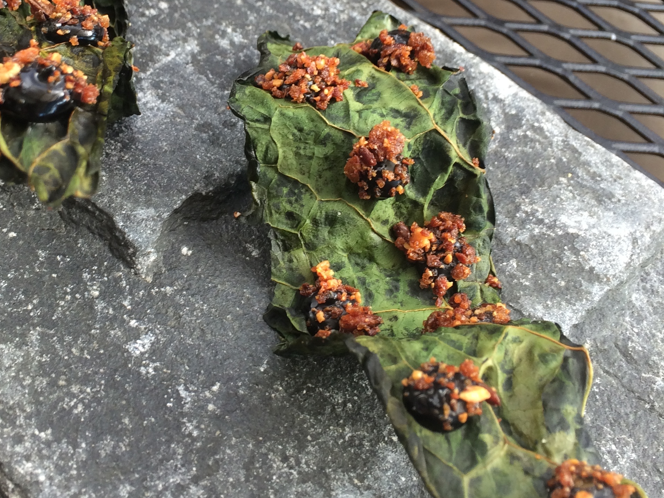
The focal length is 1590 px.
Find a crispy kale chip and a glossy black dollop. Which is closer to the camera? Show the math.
Crispy kale chip: pixel (23, 16), depth ≈ 41.8 cm
Glossy black dollop: pixel (37, 95), depth ≈ 37.0 cm
Comparison: 37.0 < 41.8
Closer to the camera: glossy black dollop
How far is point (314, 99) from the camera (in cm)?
41.4
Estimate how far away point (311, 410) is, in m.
0.386
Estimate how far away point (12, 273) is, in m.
0.401
